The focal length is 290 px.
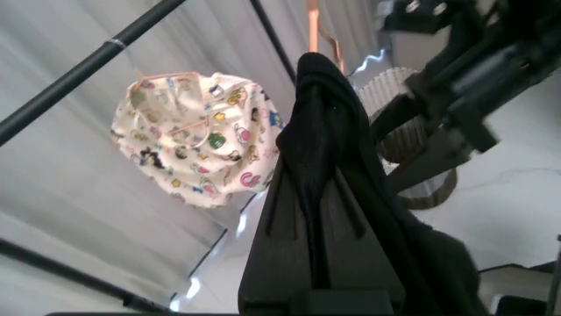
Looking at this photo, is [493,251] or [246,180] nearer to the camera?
[246,180]

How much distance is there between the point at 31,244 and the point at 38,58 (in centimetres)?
66.3

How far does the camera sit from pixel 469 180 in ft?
4.040

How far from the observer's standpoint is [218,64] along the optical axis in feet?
4.458

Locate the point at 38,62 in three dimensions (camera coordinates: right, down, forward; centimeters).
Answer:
(-74.8, -30.4, 87.3)

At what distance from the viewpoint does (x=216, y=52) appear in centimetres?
133.5

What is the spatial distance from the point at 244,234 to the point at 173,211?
0.413 m

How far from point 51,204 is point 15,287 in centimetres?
32.9

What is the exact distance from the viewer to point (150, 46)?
3.714ft

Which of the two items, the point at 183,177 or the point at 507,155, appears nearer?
the point at 183,177

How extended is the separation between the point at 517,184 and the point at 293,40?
126.6 centimetres

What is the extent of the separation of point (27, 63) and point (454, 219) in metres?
1.601

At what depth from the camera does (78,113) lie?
1037 millimetres

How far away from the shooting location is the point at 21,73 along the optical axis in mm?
851

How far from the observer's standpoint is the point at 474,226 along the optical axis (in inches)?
43.67

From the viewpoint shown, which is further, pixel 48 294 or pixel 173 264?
pixel 173 264

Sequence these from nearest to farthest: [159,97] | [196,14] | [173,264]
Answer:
[159,97] → [196,14] → [173,264]

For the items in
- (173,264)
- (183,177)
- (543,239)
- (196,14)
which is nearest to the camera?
(183,177)

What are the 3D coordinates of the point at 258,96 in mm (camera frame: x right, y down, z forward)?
(-44, -134, 592)

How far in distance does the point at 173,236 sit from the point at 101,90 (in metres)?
0.775

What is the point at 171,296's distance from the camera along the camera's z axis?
4.991 ft

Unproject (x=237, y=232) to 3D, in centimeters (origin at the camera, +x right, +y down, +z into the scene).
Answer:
(-23.7, 40.9, 163.9)

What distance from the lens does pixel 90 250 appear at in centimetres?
119.4
